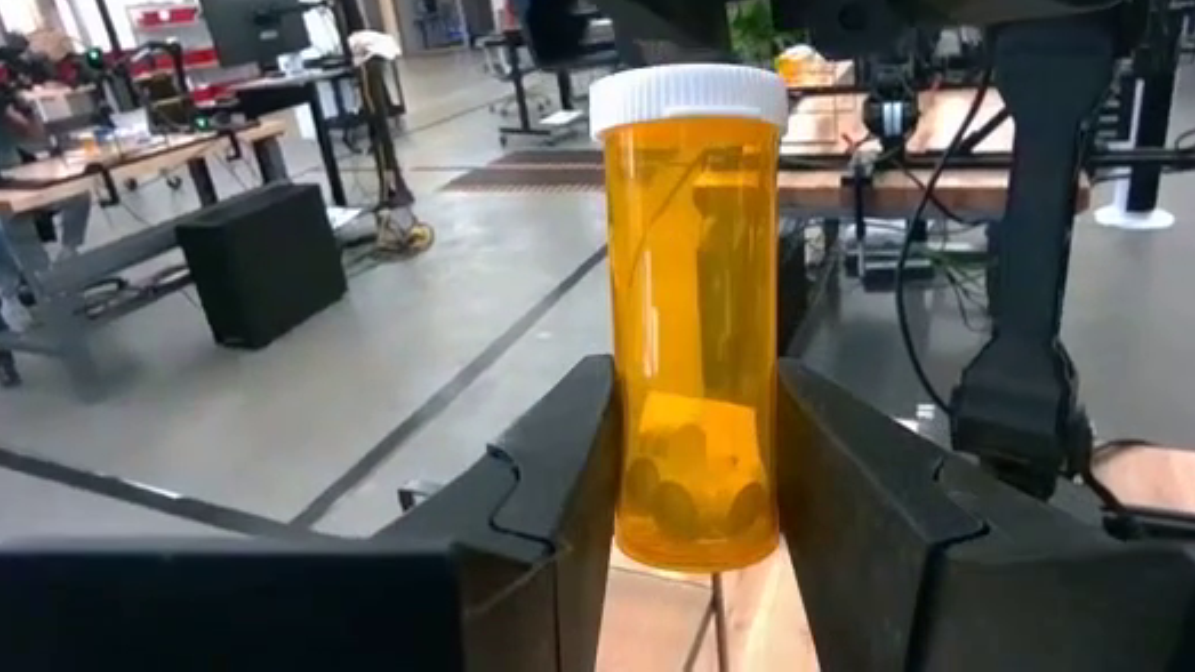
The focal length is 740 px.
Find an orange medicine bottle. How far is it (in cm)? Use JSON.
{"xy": [691, 330], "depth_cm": 9.3}
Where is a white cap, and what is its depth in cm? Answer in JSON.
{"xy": [688, 97], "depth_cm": 9.2}
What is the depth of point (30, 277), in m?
2.721
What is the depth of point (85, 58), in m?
3.145
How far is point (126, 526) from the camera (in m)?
2.097
